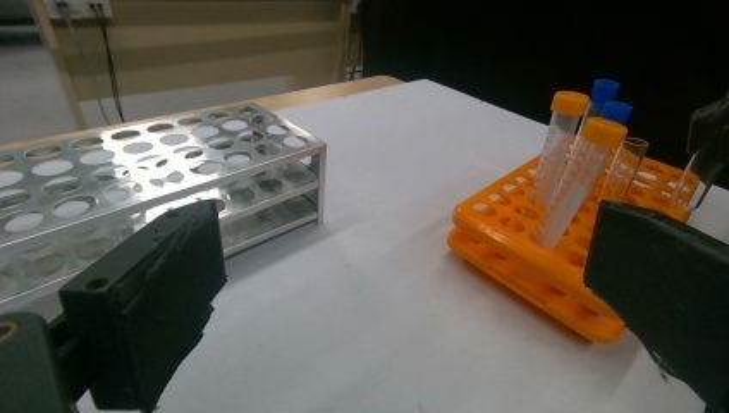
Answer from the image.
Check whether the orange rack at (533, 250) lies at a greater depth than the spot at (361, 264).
no
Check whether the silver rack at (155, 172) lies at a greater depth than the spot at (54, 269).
yes
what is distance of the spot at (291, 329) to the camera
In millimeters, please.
about 231 millimeters
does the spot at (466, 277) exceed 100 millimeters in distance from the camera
yes
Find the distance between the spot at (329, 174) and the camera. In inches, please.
about 15.2 inches
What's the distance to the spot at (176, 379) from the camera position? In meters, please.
about 0.198 meters
